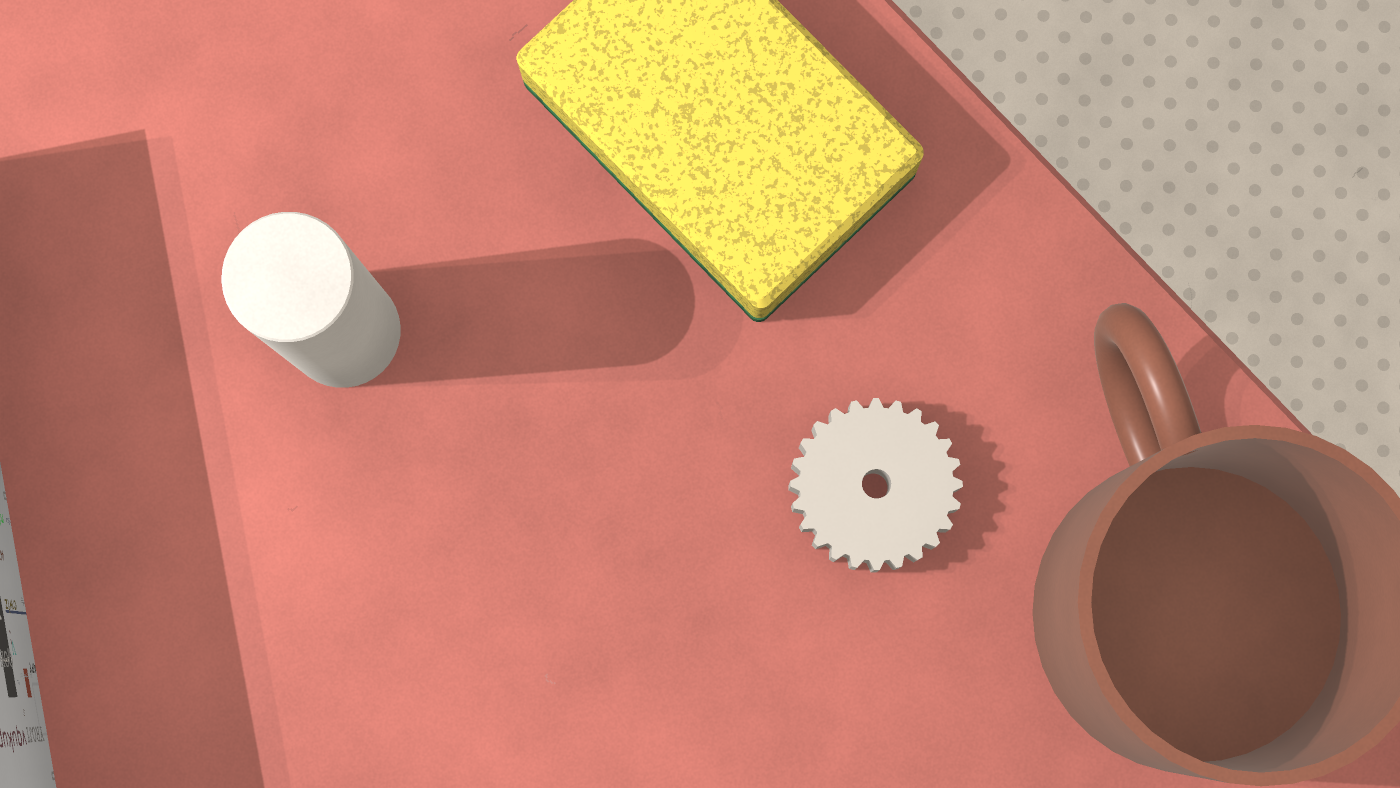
### Depth estimate for the sponge near 724,132, please. [centimeters] Round it.
Roughly 62 cm from the viewpoint.

### Depth estimate for the gear near 884,455, please. [centimeters] Round it.
Roughly 62 cm from the viewpoint.

### Depth estimate for the surface at 715,135, please. [centimeters] Round it.
Roughly 62 cm from the viewpoint.

